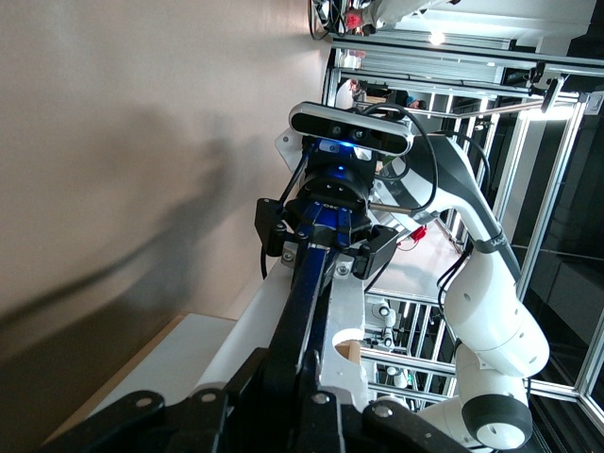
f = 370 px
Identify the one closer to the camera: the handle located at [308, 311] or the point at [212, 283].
Between the handle located at [308, 311] and the point at [212, 283], the one closer to the camera is the handle located at [308, 311].

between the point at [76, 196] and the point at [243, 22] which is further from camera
Of the point at [76, 196] and the point at [243, 22], the more distant from the viewpoint is the point at [243, 22].

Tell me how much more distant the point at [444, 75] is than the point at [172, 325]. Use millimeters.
From the viewpoint, the point at [444, 75] is farther than the point at [172, 325] by approximately 1328 millimeters.

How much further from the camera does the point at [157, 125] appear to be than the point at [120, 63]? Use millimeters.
Seen from the camera, the point at [157, 125] lies further off than the point at [120, 63] by about 59 millimeters.

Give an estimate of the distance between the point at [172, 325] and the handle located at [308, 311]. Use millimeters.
The distance of the point at [172, 325] from the handle located at [308, 311] is about 287 millimeters.

